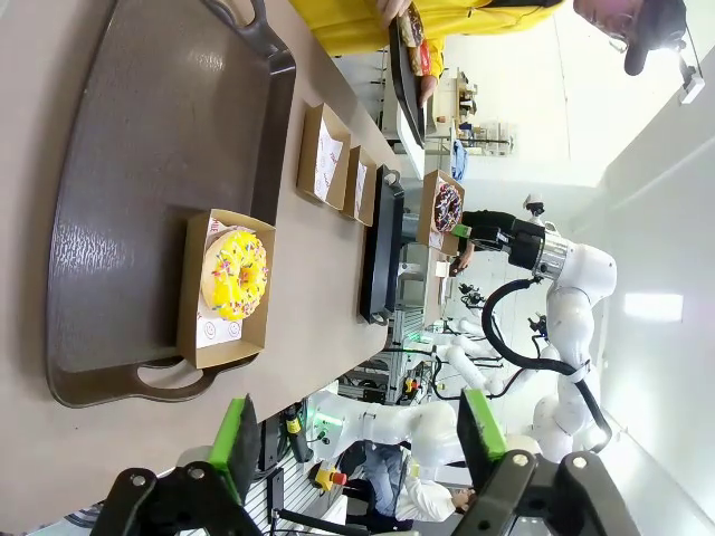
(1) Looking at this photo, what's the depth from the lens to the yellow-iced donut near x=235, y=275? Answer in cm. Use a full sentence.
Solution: The picture puts the yellow-iced donut near x=235, y=275 at a depth of 38.0 cm.
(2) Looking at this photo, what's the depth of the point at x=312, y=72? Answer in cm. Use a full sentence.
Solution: The picture puts the point at x=312, y=72 at a depth of 58.4 cm.
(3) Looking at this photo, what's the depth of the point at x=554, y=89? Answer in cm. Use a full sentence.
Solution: The picture puts the point at x=554, y=89 at a depth of 425.7 cm.
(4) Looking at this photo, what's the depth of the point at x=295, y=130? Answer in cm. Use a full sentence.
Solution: The picture puts the point at x=295, y=130 at a depth of 55.5 cm.
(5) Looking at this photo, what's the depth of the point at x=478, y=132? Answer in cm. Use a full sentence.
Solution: The picture puts the point at x=478, y=132 at a depth of 468.1 cm.
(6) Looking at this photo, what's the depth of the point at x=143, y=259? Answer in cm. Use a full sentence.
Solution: The picture puts the point at x=143, y=259 at a depth of 30.7 cm.
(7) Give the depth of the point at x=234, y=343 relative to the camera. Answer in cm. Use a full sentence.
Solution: The point at x=234, y=343 appears at a camera distance of 42.6 cm.
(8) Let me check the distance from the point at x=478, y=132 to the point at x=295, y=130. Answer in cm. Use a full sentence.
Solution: The actual distance between the point at x=478, y=132 and the point at x=295, y=130 is close to 469.3 cm.
